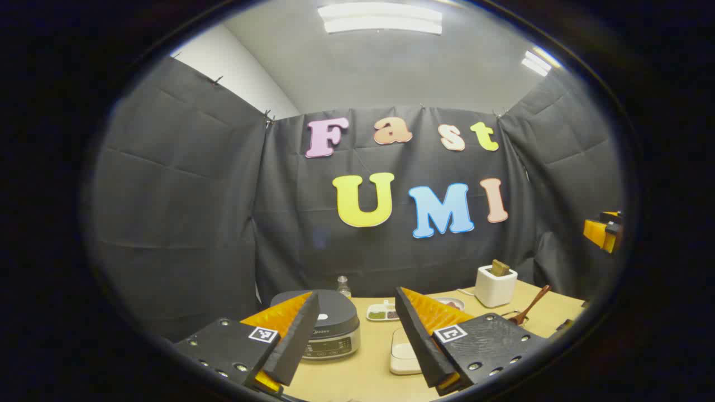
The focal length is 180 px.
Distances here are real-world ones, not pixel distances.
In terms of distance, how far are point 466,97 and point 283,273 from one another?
3.443 m

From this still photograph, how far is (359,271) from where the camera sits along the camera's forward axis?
92.0cm

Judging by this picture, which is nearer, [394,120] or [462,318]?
[462,318]

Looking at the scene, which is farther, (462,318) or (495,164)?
(495,164)

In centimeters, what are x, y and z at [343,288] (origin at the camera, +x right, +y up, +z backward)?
(-6.5, -42.8, -69.1)

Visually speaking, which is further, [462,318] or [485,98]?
[485,98]

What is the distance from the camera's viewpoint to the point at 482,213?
89.7cm

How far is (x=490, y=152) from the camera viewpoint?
3.248ft

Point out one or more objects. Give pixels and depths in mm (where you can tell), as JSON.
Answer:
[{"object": "closed rice cooker", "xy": [324, 324], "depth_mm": 256}, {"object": "tabletop", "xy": [357, 374]}]

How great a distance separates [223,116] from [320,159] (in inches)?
30.88

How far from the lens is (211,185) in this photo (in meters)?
0.741

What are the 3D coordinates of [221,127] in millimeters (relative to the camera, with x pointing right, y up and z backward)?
(-873, 544, -786)

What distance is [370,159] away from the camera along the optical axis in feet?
3.540

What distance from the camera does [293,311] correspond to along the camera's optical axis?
4.01 inches

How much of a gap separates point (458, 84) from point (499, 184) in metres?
2.128

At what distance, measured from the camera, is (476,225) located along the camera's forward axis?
88.8cm

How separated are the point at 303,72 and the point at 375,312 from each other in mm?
3120

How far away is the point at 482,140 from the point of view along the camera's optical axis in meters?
1.019
